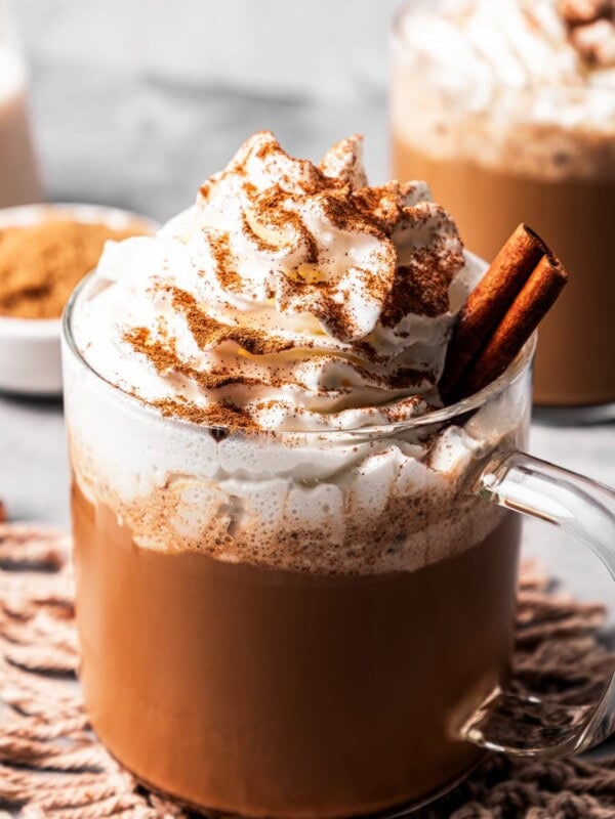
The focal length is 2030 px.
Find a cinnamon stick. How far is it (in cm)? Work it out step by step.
Position in the image: (490, 302)
Edge pixels: (441, 394), (531, 230)
Size in pixels = √((531 − 441)² + (394 − 230)²) = 187 px
True size ≈ 3.5 cm
Distance = focal length × true size ÷ size in pixels = 2030 × 3.5 ÷ 187 = 38.0 cm
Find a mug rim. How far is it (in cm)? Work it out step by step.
Position in the image: (349, 432)
Edge pixels: (66, 346), (513, 383)
Size in pixels = √((513 − 66)² + (383 − 346)²) = 449 px
True size ≈ 8.0 cm
Distance = focal length × true size ÷ size in pixels = 2030 × 8.0 ÷ 449 = 36.2 cm
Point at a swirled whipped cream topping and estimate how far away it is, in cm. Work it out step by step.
Position in the image: (282, 298)
Edge pixels: (73, 329), (479, 270)
Size in pixels = √((479 − 73)² + (329 − 270)²) = 410 px
True size ≈ 7.5 cm
Distance = focal length × true size ÷ size in pixels = 2030 × 7.5 ÷ 410 = 37.1 cm
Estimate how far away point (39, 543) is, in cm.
49.3
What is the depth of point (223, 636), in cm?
37.0
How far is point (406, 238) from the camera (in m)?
0.385
